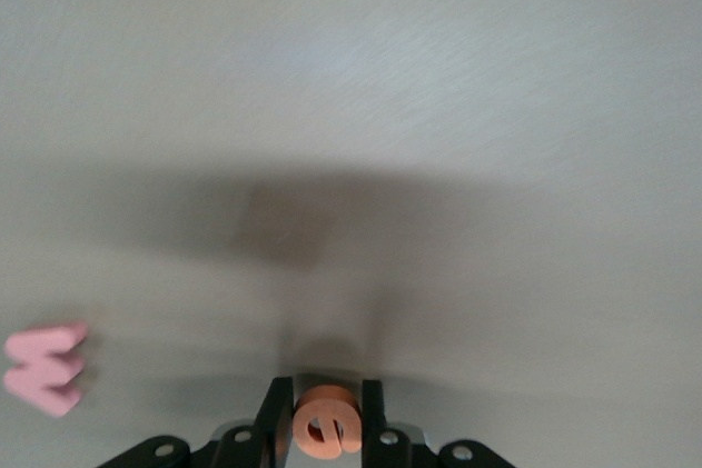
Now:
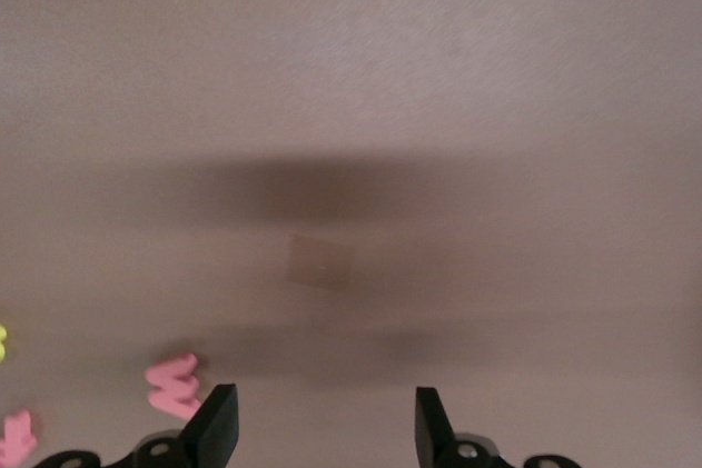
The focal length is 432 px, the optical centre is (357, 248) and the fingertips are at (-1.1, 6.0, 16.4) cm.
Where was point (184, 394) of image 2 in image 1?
[58, 378]
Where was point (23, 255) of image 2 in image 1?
out of view
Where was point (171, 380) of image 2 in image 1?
[45, 357]
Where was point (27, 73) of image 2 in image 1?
out of view
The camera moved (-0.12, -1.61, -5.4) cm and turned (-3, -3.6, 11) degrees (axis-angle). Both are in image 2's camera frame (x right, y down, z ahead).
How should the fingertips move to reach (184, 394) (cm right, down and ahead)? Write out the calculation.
In image 1: (58, 378)
Lens distortion: small
With the camera's turn undone = (58, 378) rotated by (3, 3.6, -11) degrees = (127, 398)
Disparity in x = 127 - 184 = -57 px
Pixels from centre = 127 - 357 = -230 px
Depth = (focal length * move right - pixels from centre * move ahead) / disparity = (432 * (-0.12) - (-230) * (-5.4)) / (-57) = (-51.84 - 1242) / (-57) = -1293.84 / (-57) = 22.7 cm
Right of the camera: about -9.2 cm
Down from the camera: about 7.7 cm
Offset = (right, down, depth) - fingertips = (-9.2, 7.7, 22.7) - (-1.1, 6.0, 16.4) = (-8.1, 1.7, 6.3) cm
Between the fingers? no
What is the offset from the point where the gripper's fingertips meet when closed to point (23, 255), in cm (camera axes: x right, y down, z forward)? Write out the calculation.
In image 1: out of view, so can't triangulate
Depth: about 21.3 cm
Right of the camera: about -16.7 cm
Down from the camera: about 0.3 cm
Offset = (right, down, depth) - fingertips = (-16.7, 0.3, 21.3) - (-1.1, 6.0, 16.4) = (-15.6, -5.7, 4.9) cm
Between the fingers? no
